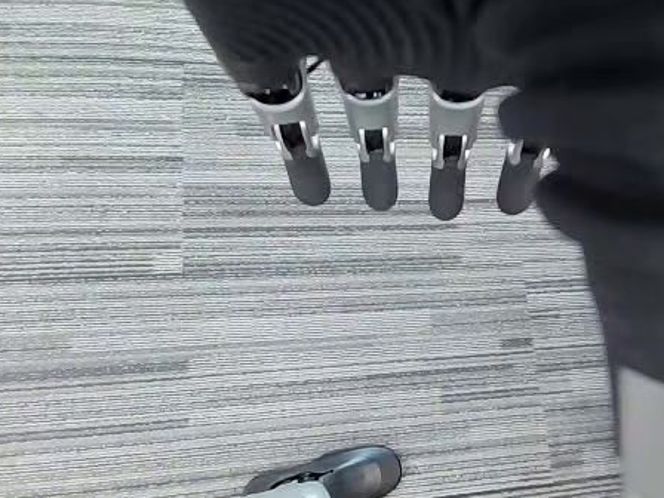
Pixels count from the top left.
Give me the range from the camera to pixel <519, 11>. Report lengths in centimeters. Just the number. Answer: 4.7
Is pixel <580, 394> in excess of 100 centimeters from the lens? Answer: no
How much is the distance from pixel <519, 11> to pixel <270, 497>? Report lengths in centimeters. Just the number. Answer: 32.5
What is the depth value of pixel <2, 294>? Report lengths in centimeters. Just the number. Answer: 55.2
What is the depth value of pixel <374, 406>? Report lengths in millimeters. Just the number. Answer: 519
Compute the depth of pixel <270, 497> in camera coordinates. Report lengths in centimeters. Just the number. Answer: 30.4
